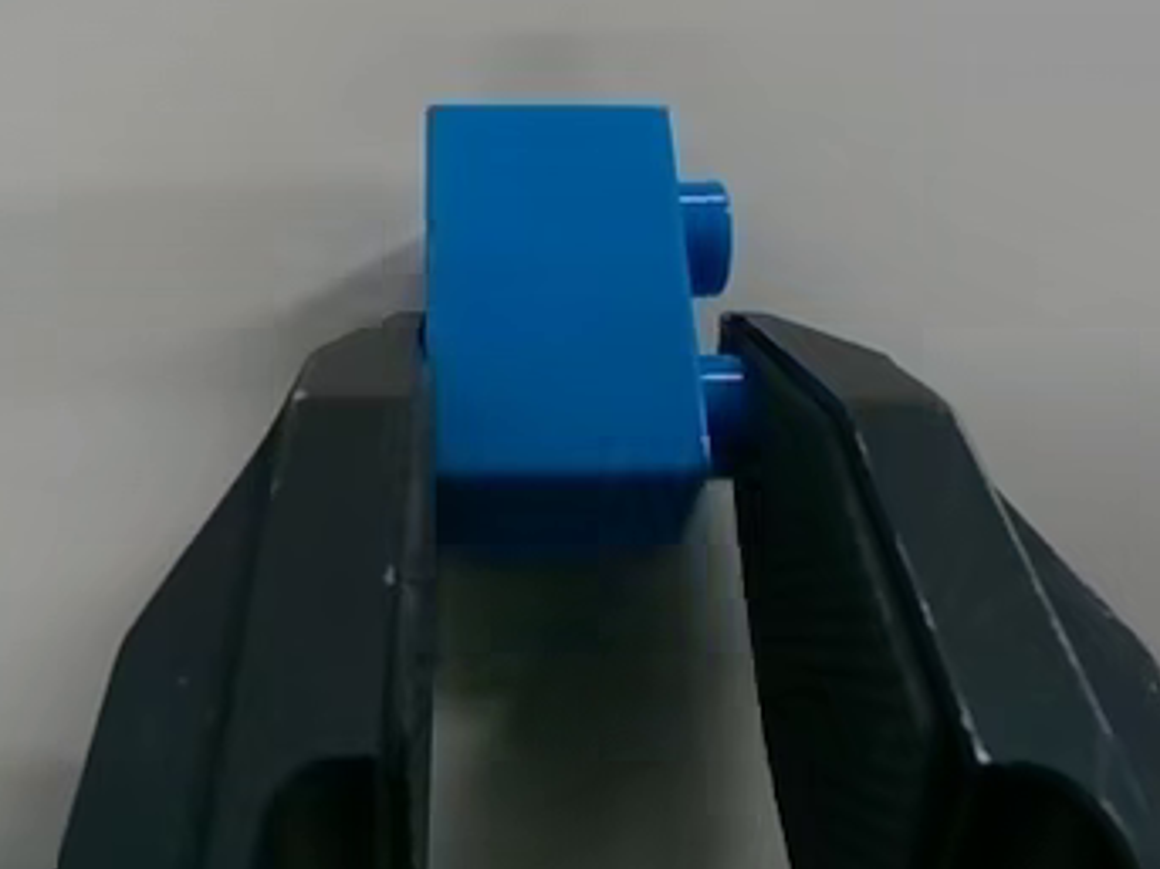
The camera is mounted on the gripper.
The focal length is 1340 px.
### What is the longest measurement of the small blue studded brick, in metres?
0.034 m.

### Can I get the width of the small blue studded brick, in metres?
0.019 m.

